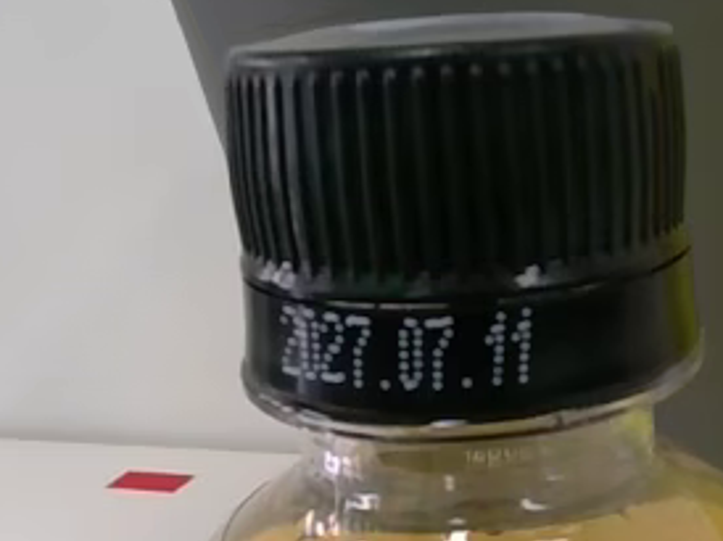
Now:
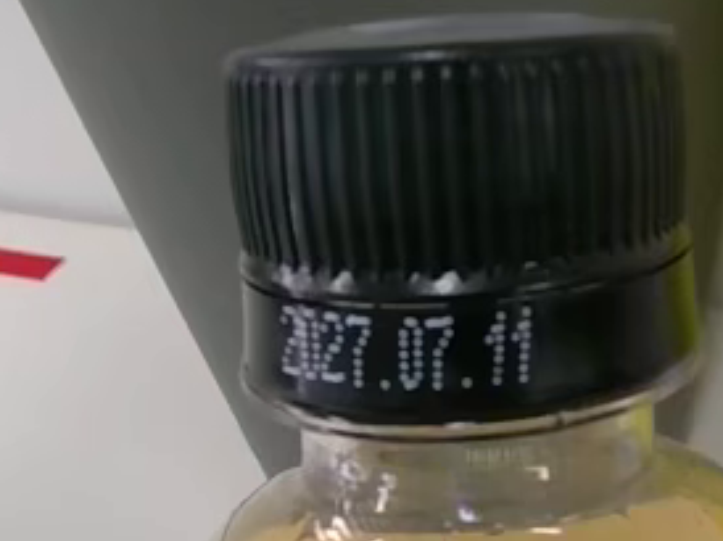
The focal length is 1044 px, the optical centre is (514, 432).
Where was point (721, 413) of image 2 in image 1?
out of view
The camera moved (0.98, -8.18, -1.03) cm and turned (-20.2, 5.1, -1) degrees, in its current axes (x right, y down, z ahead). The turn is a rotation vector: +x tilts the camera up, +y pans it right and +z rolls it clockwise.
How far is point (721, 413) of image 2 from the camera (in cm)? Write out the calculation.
Match in image 1: out of view, so can't triangulate
Depth ≈ 39.9 cm
